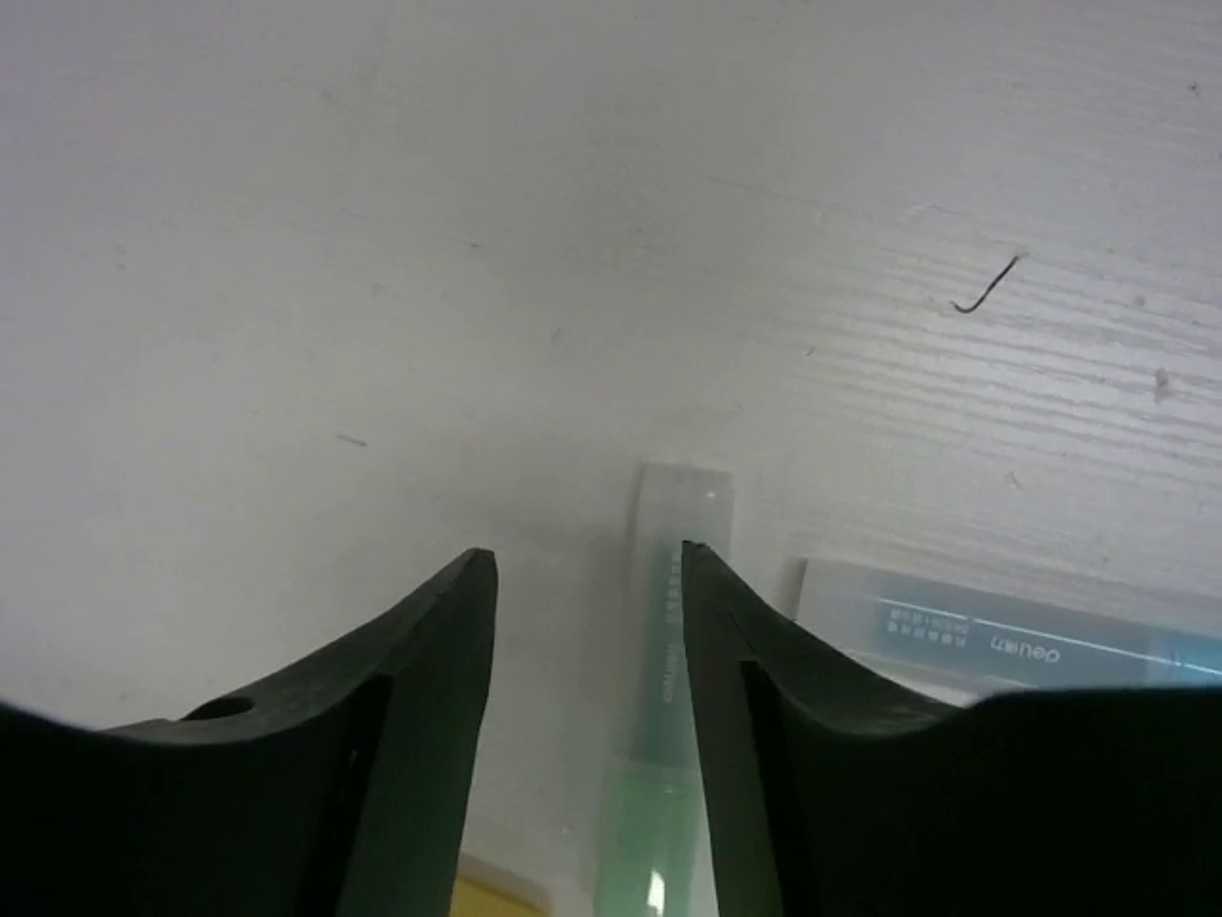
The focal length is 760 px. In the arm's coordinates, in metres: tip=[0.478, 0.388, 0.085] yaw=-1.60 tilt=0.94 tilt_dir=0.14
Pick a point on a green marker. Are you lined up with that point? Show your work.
Green marker: pixel (684, 505)
Where the gripper would land if lowered vertically: (633, 547)
Gap right in the image ≈ 0.013 m
Gap up in the image ≈ 0.010 m
Image right, in the arm's axes = (cos(yaw), sin(yaw)) = (cos(-1.60), sin(-1.60)) = (-0.029, -1.000)
Image up, in the arm's axes = (-sin(yaw), cos(yaw)) = (1.000, -0.029)
Move = gap right × image right + gap up × image up = 0.013 × (-0.029, -1.000) + 0.010 × (1.000, -0.029) = (0.010, -0.013) m
Goal = tip + move = (0.478, 0.388) + (0.010, -0.013) = (0.488, 0.375) m
Distance to move = √(0.010² + (-0.013)²) = 0.016 m
Lined up (within 0.02 m)? 0.016 < 0.02, so yes
